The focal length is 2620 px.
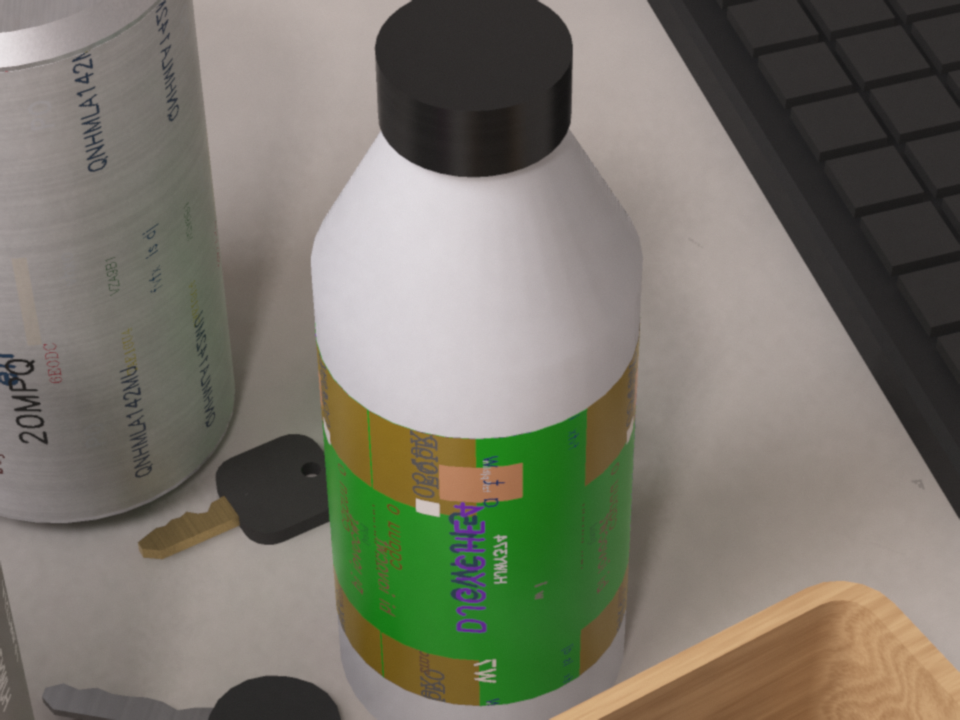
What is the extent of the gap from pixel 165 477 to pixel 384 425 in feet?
0.345

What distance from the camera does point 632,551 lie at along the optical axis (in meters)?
0.512

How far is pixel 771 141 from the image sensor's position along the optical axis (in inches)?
22.68

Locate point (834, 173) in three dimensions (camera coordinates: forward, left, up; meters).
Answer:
(0.564, -0.076, 0.040)

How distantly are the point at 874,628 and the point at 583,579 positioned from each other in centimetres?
6.0

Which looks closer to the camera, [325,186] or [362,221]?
[362,221]

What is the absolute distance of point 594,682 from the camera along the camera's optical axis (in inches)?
18.82

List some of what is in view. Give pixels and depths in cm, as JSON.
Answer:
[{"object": "bottle", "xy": [478, 378], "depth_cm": 40.8}]

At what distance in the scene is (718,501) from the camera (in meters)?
0.521

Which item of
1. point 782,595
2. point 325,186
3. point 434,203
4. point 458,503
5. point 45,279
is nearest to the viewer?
point 434,203

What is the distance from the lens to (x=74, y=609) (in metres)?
0.503

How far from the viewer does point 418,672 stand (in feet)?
1.523

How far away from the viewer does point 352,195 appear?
415mm

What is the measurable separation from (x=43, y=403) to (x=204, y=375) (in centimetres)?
3.5

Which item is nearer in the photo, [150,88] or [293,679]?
[150,88]

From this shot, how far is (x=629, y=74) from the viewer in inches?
24.21

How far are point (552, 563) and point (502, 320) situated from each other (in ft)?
0.188

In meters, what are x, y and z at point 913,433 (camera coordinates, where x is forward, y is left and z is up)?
(0.527, -0.087, -0.015)
